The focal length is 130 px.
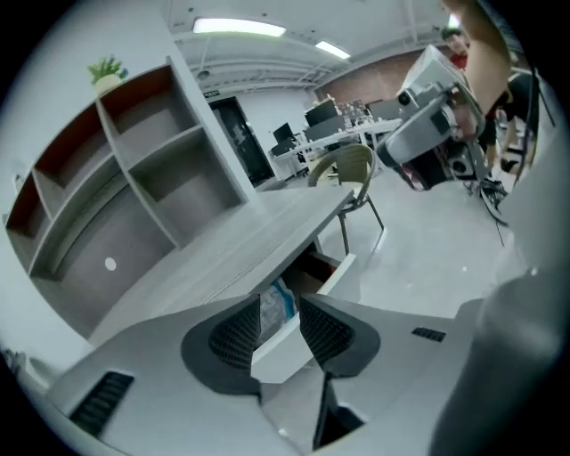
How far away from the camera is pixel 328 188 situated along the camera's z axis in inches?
9.56

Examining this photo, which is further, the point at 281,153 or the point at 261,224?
the point at 281,153

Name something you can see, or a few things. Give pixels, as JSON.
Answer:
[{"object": "small green plant", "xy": [107, 69]}]

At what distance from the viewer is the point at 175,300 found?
0.151 meters

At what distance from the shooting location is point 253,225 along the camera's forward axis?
24.7cm

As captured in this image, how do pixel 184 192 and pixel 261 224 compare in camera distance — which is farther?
pixel 184 192

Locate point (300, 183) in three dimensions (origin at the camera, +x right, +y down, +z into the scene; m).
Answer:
(0.420, -1.140, 3.267)

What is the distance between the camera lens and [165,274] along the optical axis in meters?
0.250

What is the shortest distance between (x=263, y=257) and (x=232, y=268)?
1.79 inches

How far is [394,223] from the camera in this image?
3.516 feet

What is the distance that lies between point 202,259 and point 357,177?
1077 mm

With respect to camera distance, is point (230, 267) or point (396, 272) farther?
point (396, 272)

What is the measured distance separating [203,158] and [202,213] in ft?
0.674

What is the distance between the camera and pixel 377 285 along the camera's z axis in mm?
772

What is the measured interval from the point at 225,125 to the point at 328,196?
4149 mm

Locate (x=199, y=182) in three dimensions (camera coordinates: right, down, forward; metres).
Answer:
(-0.316, -0.171, 0.435)

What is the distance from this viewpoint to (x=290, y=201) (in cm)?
26.5

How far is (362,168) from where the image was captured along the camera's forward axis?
83.8cm
